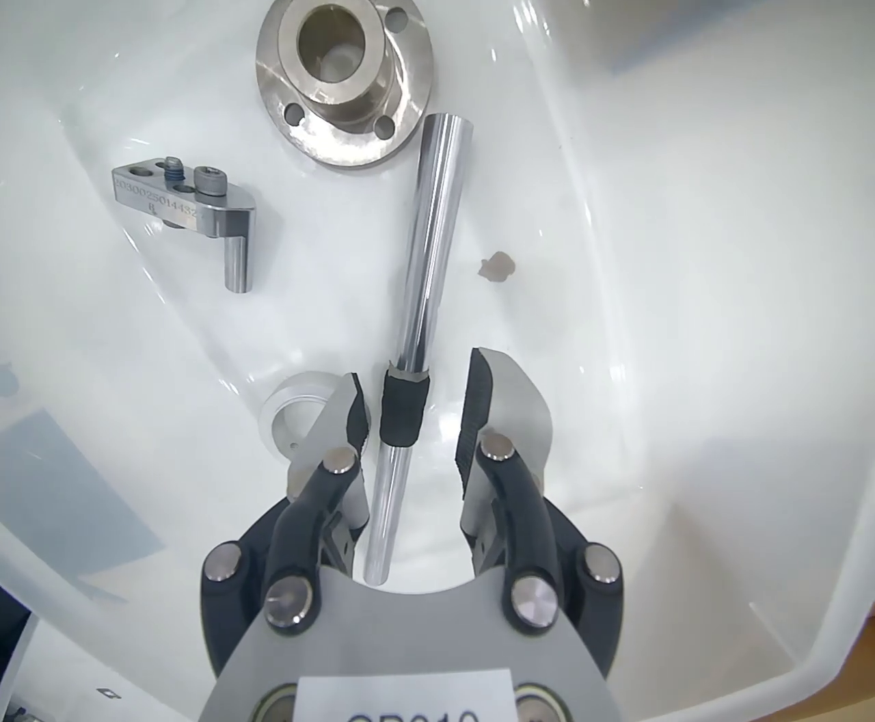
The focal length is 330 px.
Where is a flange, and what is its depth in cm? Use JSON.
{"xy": [329, 51], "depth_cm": 11.0}
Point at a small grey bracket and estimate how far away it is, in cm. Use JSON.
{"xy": [226, 217], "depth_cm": 10.9}
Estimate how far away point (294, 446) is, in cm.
16.7
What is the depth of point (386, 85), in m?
0.108
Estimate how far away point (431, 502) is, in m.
0.182
